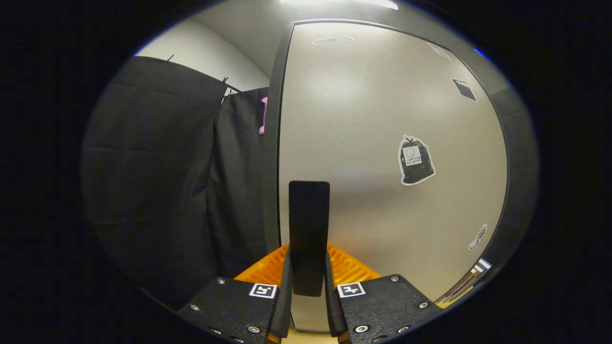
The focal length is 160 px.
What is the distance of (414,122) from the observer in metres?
0.122

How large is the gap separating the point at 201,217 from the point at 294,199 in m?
1.029

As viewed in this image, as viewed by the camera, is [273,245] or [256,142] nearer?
[273,245]

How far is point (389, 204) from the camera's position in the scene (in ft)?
0.428

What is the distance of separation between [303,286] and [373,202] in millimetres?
117

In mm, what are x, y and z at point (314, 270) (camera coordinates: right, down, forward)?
(4, 92, 115)

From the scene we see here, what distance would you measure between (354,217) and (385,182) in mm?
46

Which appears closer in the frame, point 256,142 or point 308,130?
point 308,130

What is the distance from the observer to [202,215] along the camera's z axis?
32.50 inches

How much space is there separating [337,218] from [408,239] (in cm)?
8.4

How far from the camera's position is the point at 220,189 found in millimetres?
911

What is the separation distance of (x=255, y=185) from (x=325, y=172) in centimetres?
88.5

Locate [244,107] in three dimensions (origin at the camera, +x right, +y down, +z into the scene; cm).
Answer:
(-52.2, -64.9, 105.0)

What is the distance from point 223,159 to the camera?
36.89 inches

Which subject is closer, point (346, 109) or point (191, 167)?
point (346, 109)

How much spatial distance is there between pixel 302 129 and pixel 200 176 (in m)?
1.020

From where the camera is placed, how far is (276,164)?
0.142 metres

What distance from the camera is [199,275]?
24.61 inches

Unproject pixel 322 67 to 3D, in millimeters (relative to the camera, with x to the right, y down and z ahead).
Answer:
(14, -142, 132)

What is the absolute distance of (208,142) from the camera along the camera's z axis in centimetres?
94.3

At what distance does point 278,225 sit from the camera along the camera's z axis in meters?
0.144
